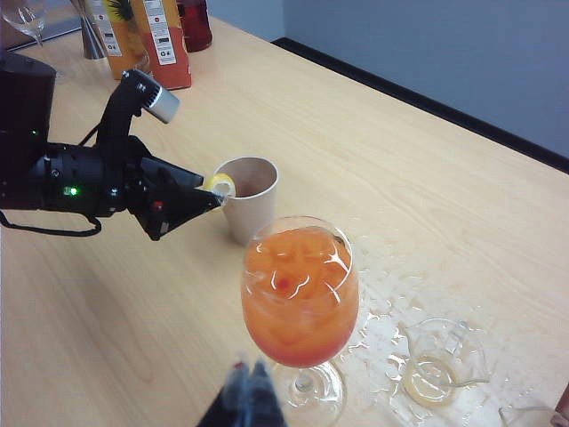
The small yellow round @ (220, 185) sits 43cm from the camera.
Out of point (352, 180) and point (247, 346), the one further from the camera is point (352, 180).
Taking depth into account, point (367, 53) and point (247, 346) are 202cm apart.
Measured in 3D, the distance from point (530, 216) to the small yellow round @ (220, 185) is 39cm.
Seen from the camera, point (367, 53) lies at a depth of 213cm.
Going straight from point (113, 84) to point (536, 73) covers 150cm.
